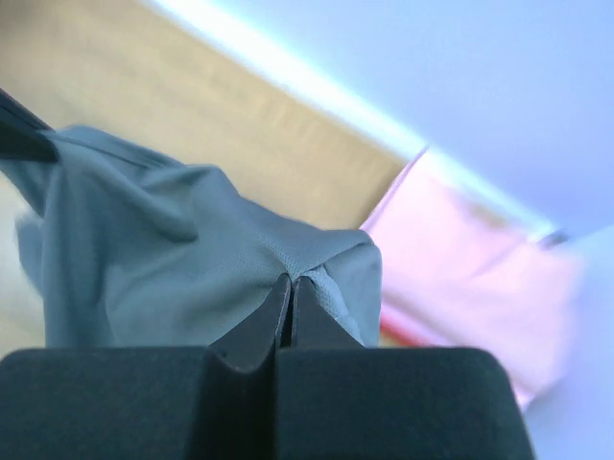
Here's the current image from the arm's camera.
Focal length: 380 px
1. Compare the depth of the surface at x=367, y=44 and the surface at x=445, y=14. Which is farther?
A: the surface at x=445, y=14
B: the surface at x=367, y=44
B
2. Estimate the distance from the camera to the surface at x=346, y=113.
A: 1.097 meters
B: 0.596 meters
B
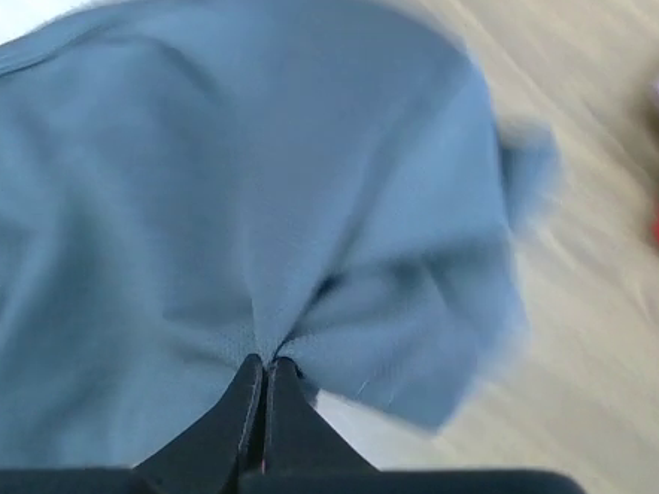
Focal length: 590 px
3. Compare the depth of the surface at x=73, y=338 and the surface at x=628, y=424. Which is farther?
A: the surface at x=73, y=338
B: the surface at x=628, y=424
B
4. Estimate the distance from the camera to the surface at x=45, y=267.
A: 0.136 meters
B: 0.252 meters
B
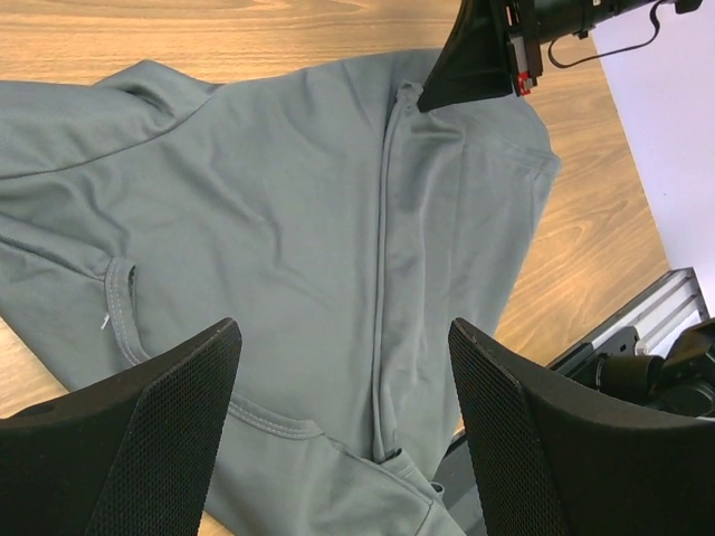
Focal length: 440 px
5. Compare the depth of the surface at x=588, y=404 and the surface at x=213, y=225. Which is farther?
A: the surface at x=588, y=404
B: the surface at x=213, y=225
B
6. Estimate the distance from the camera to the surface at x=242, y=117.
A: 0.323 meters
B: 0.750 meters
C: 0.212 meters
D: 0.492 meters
A
